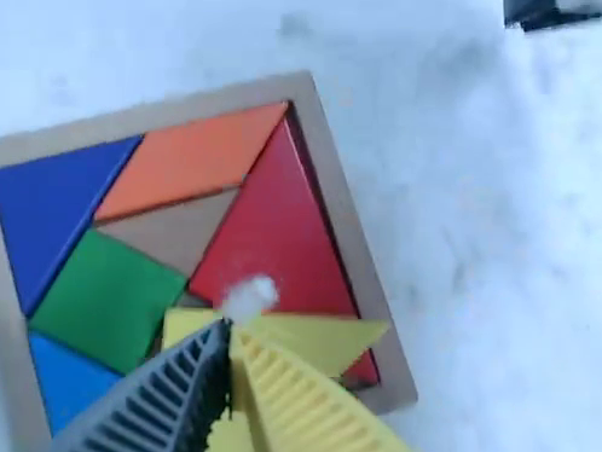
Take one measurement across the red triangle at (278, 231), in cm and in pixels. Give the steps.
Real size: about 4.2 cm
Endpoints: (203, 258), (321, 216)
Size in pixels = sqrt((321 - 203)^2 + (258 - 216)^2) = 125 px
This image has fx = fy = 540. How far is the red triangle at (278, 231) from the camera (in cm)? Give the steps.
Depth = focal length * real size / size in pixels = 540 * 4.2 / 125 = 18.1 cm
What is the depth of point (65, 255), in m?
0.169
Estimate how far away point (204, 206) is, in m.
0.178
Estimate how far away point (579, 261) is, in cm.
19.7
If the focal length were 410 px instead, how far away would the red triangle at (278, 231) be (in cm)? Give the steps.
Depth = focal length * real size / size in pixels = 410 * 4.2 / 125 = 13.8 cm
